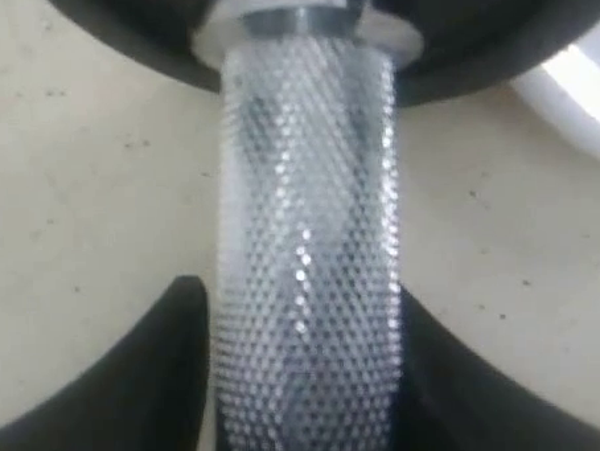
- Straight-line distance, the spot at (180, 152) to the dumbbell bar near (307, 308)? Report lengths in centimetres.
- 7.0 cm
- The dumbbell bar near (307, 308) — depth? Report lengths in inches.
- 3.3 in
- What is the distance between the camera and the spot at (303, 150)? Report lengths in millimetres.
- 85 mm
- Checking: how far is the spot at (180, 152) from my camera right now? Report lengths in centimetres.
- 14.3 cm
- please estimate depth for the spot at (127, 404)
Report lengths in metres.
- 0.079 m
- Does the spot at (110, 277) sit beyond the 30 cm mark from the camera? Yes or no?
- no
